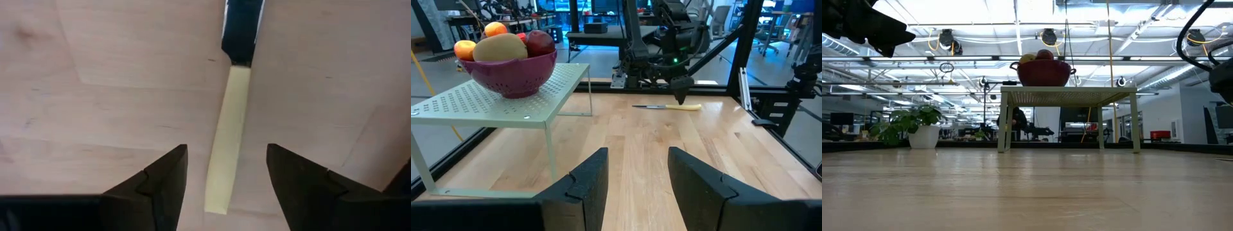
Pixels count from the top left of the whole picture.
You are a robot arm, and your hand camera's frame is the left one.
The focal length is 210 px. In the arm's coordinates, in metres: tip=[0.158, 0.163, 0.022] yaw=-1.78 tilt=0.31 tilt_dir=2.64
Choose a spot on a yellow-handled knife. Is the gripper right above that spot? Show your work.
Yellow-handled knife: at (229, 135)
Spot straight below the gripper: (227, 122)
Gap right in the picture ≈ 0.002 m
Gap up in the picture ≈ -0.010 m
Picture right, in the arm's axes = (cos(yaw), sin(yaw)) = (cos(-1.78), sin(-1.78)) = (-0.208, -0.978)
Picture up, in the arm's axes = (-sin(yaw), cos(yaw)) = (0.978, -0.208)
Move = gap right × picture right + gap up × picture up = 0.002 × (-0.208, -0.978) + (-0.010) × (0.978, -0.208) = (-0.010, 0.000) m
Target = tip + move = (0.158, 0.163) + (-0.010, 0.000) = (0.148, 0.163) m
Length of the move = √((-0.010)² + 0.000²) = 0.010 m
Lined up (within 0.02 m)? 0.010 < 0.02, so yes
